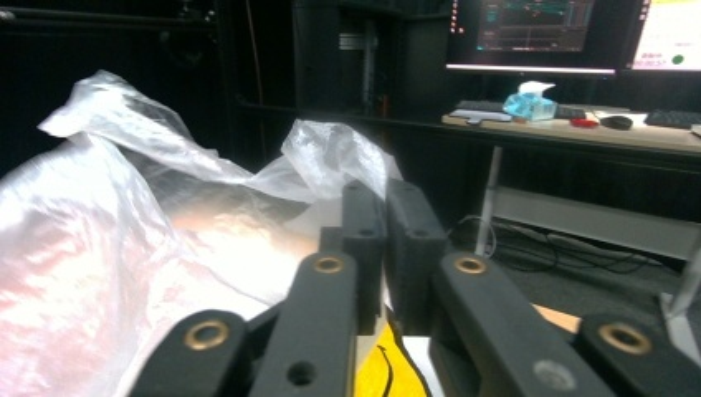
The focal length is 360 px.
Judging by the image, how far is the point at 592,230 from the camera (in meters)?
1.471

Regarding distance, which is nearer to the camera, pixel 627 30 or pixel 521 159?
pixel 627 30

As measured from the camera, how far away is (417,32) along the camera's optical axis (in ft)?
6.109

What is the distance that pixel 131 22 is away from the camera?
1130 mm

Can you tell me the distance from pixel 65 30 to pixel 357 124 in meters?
0.875

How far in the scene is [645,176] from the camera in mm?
1350

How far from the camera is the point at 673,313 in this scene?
1308 mm

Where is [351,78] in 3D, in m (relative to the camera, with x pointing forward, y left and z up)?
(1.971, -0.008, 0.657)

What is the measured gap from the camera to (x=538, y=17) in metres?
1.318

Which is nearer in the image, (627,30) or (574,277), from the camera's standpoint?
(627,30)

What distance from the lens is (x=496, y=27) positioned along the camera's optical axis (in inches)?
54.91

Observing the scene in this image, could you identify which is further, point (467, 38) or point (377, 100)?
point (377, 100)

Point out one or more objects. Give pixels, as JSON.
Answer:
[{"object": "film", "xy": [106, 248]}]

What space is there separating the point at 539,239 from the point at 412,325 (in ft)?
6.766

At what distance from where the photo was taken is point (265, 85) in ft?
4.936

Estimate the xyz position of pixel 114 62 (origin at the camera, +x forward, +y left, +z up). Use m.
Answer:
(1.140, 0.751, 0.436)

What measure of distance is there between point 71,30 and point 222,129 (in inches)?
23.56

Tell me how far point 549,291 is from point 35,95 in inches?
75.64
